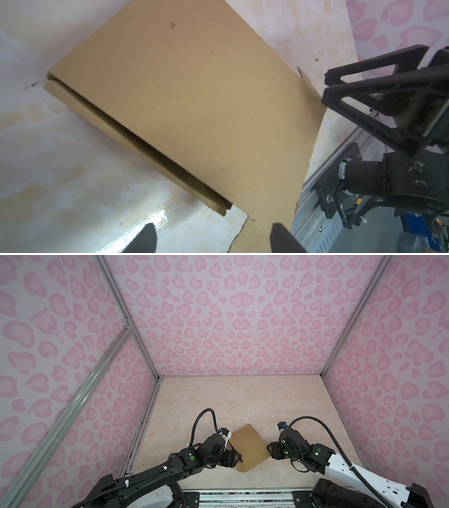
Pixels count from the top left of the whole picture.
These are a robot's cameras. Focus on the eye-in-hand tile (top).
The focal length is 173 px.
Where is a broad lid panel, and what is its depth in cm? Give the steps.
Pixel: (186, 92)
Edge pixels: (113, 15), (308, 164)
Size in pixels = √((308 - 113)² + (164 - 15)²) = 245 px
Physical size ≈ 20.0 cm
Depth = focal length · physical size / size in pixels = 173 · 20.0 / 245 = 14.1 cm
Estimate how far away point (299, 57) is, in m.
0.332
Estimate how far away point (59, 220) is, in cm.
13.4
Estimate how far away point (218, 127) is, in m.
0.136
